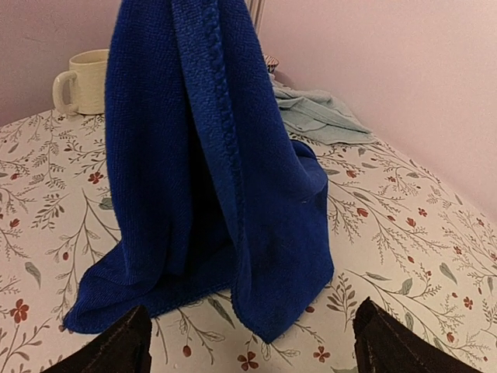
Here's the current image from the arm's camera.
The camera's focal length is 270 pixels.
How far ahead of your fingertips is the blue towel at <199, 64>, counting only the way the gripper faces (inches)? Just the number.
1.3
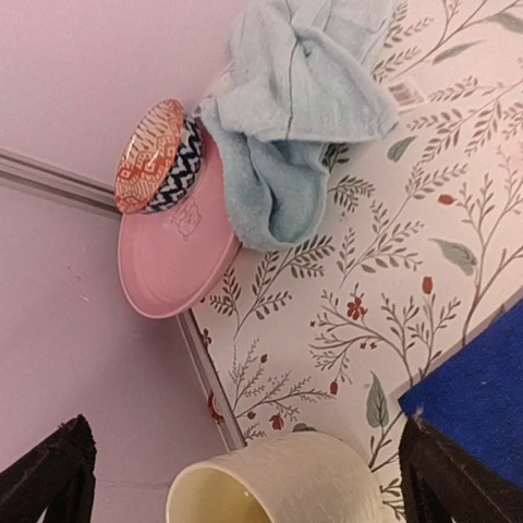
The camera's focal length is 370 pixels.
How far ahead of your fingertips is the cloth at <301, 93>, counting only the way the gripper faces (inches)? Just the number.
7.2
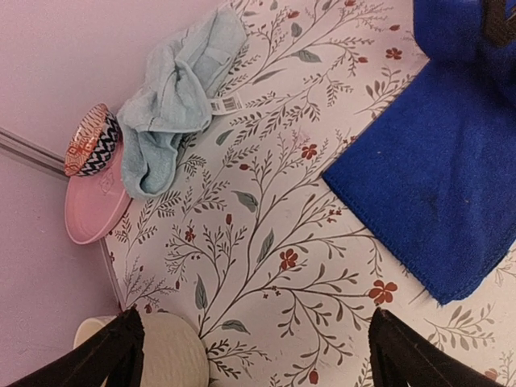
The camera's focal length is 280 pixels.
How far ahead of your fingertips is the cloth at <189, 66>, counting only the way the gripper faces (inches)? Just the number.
10.4
